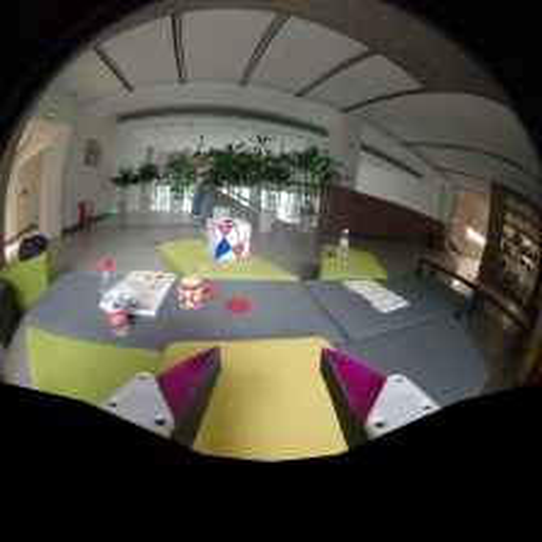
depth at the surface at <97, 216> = 4.17 m
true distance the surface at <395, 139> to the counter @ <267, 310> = 6.12 m
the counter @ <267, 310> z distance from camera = 0.76 m
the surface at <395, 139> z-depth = 4.18 m
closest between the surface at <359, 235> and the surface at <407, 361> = the surface at <407, 361>
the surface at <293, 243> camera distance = 3.59 m
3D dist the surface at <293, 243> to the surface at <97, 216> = 5.31 m
